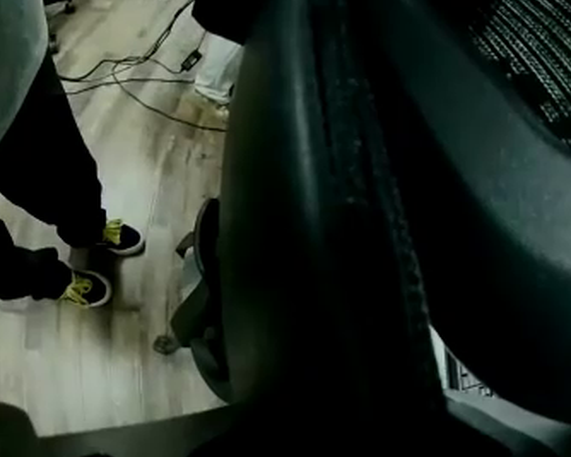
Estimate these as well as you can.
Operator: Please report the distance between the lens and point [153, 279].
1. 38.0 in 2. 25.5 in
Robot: 1
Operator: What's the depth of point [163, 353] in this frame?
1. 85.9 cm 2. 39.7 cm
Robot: 1
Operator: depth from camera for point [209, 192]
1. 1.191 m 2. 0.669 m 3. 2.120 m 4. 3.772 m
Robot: 1
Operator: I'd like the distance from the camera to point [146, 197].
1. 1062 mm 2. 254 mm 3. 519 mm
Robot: 1
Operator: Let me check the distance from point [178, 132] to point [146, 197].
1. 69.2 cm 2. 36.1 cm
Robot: 2
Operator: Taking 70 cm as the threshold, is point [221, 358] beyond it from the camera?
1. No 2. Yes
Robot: 1
